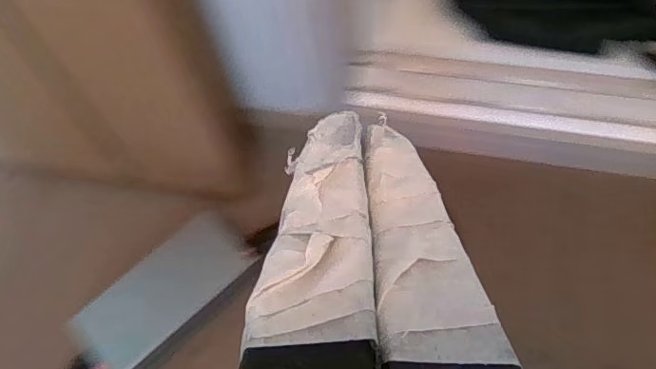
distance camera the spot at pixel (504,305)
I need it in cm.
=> 76.1 cm.
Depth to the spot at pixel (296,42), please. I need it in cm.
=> 69.8 cm.
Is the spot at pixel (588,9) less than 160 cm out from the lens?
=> Yes.
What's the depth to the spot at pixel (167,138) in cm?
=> 71.7 cm.
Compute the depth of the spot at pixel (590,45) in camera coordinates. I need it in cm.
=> 78.9 cm.
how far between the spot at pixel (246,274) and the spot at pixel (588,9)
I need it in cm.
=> 52.9 cm.
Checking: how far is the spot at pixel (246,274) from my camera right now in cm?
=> 76.1 cm.
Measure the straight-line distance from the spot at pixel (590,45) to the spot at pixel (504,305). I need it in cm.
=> 34.4 cm.
